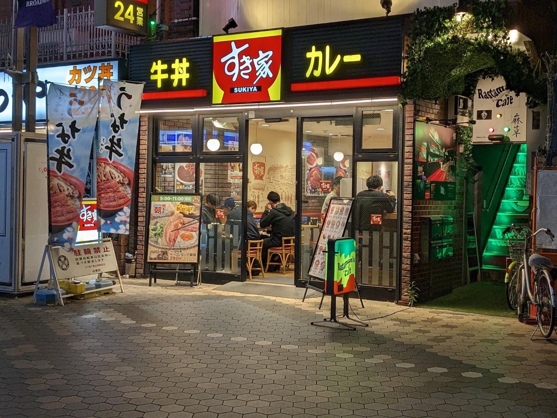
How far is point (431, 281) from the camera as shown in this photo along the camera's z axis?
36.6 feet

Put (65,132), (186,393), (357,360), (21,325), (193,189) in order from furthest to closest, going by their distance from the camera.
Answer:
(193,189) → (65,132) → (21,325) → (357,360) → (186,393)

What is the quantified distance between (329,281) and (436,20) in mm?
4437

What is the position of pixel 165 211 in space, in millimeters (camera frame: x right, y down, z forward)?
(-2145, 56, 12070)

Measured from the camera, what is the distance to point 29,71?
10.8 meters

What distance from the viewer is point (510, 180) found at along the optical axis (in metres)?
13.5

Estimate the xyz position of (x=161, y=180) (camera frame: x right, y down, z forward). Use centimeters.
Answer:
(-240, -58, 1309)

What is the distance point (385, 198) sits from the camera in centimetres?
1073

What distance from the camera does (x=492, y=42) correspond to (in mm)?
9641

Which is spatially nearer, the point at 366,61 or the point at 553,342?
the point at 553,342

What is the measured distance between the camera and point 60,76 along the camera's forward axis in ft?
45.9

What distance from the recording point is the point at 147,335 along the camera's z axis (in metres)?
8.08

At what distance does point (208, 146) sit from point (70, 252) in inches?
139

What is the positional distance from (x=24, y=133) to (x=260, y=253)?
5079 millimetres

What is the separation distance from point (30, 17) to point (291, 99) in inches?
181

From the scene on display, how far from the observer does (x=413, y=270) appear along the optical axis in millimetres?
10508

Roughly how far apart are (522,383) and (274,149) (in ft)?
40.6

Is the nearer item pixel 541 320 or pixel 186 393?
pixel 186 393

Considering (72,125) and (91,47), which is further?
(91,47)

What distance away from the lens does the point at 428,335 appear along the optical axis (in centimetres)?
841

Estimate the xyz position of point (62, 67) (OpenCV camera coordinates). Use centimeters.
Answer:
(-474, -311, 1392)

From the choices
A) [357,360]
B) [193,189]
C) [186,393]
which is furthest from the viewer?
[193,189]

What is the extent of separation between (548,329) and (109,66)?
31.7 feet
